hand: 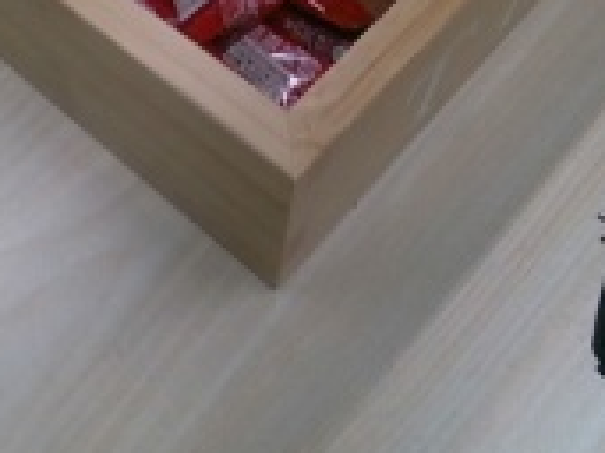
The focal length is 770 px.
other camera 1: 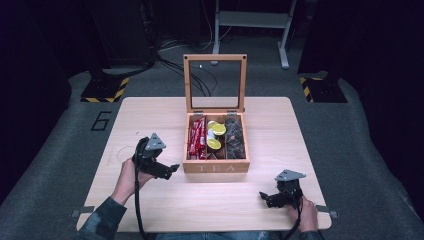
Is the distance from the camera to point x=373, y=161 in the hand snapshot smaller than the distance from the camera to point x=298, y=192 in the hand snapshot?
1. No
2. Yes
1
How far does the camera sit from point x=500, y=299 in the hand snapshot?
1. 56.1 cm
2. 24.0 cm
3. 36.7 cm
2
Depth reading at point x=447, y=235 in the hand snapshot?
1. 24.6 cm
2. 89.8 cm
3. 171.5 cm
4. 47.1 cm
1
